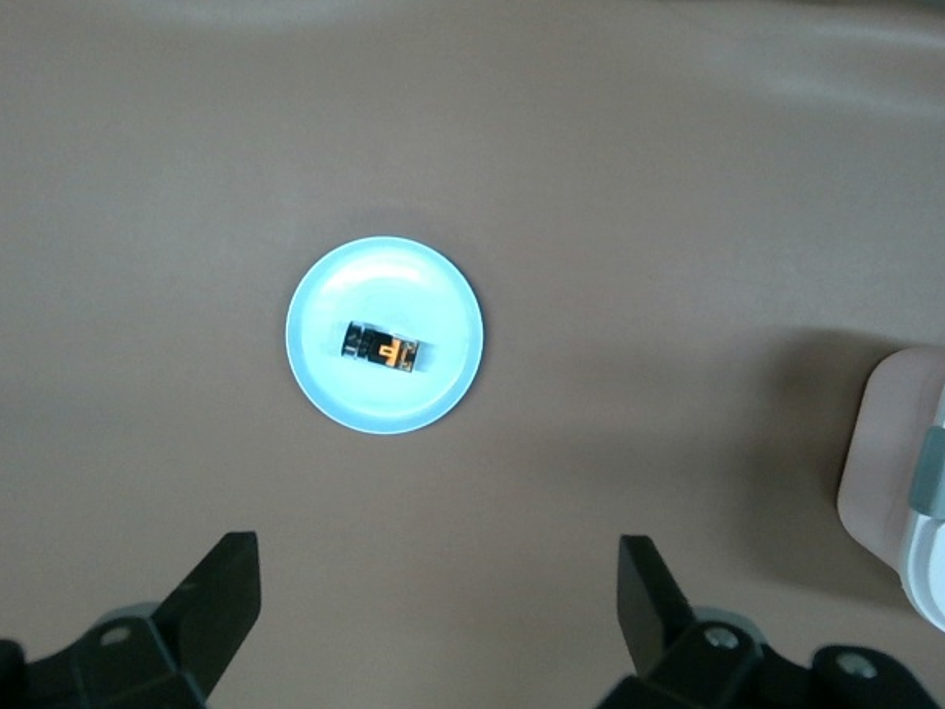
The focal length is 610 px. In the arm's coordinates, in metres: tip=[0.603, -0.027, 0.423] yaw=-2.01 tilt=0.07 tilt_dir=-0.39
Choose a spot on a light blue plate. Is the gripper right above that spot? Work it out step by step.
Light blue plate: pixel (393, 285)
Going straight down, the gripper lands at: (468, 392)
Error right in the picture ≈ -0.069 m
Error up in the picture ≈ 0.105 m
Picture right, in the arm's axes = (cos(yaw), sin(yaw)) = (cos(-2.01), sin(-2.01)) = (-0.425, -0.905)
Picture up, in the arm's axes = (-sin(yaw), cos(yaw)) = (0.905, -0.425)
Move = error right · picture right + error up · picture up = -0.069 · (-0.425, -0.905) + 0.105 · (0.905, -0.425) = (0.124, 0.018) m
New position = tip + move = (0.603, -0.027) + (0.124, 0.018) = (0.727, -0.009) m
Distance to move = √(0.124² + 0.018²) = 0.125 m
Lined up (within 0.02 m)? 0.125 ≥ 0.02, so no
